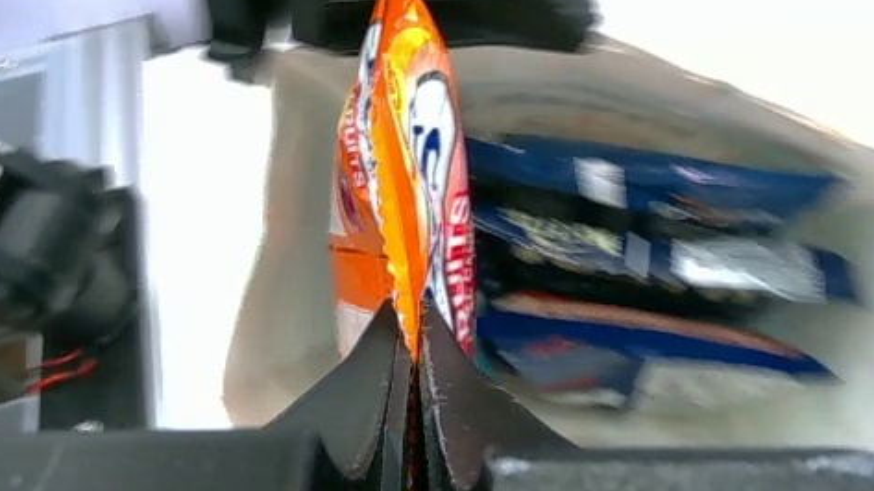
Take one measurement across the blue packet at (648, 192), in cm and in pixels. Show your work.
Real span ≈ 2.6 cm
Edges: (645, 216), (654, 152)
Span in the image = √((654 - 645)² + (216 - 152)²) = 65 px
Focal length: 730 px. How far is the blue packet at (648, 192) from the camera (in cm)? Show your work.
Depth = focal length × real span / span in the image = 730 × 2.6 / 65 = 29.2 cm
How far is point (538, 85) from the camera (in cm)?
26.2
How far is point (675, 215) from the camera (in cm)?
28.1
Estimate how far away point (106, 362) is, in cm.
47.1
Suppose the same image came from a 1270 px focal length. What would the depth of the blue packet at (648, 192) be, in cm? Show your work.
Depth = focal length × real span / span in the image = 1270 × 2.6 / 65 = 50.8 cm
